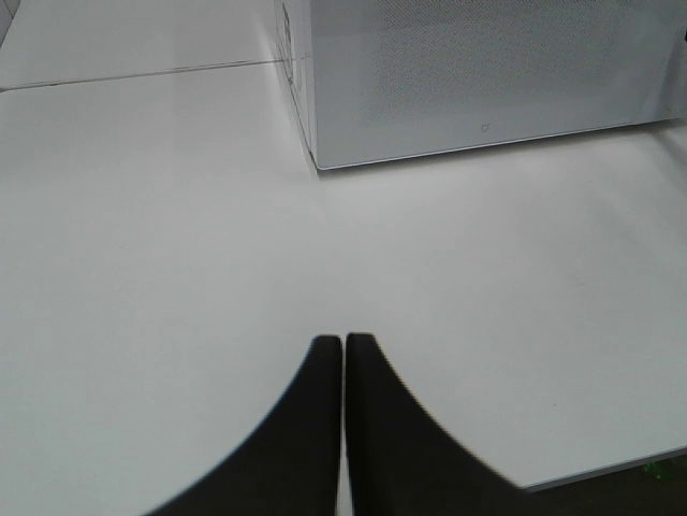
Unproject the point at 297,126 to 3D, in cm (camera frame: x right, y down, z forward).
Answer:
(-4.8, -11.9, 58.1)

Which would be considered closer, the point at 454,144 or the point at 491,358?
the point at 491,358

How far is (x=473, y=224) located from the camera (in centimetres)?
47.9

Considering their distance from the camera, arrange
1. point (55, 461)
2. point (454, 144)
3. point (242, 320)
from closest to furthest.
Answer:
point (55, 461) → point (242, 320) → point (454, 144)

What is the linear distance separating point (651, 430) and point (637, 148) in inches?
12.07

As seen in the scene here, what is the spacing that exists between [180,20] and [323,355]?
2.469 feet

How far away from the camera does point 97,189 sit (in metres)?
0.517

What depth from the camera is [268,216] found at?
1.604ft

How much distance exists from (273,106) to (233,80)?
0.078m

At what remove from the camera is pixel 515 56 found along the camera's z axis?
461 millimetres

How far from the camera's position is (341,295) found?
0.428 metres

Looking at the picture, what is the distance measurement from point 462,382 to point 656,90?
36.3cm

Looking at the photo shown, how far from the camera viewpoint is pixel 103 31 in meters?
0.730

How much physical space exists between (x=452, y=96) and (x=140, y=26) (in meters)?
0.486

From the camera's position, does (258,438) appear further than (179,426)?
No

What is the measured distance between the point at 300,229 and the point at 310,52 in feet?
0.496

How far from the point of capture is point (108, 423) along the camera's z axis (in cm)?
36.0

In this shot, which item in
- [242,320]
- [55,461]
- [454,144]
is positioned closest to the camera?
[55,461]

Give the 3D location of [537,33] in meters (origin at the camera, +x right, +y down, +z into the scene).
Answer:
(0.165, -0.169, 0.450)

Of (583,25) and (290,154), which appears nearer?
(583,25)

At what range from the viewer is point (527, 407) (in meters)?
0.363

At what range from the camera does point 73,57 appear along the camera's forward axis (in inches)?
26.97

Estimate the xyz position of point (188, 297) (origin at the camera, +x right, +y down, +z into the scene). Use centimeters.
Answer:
(-12.4, 5.1, 42.9)
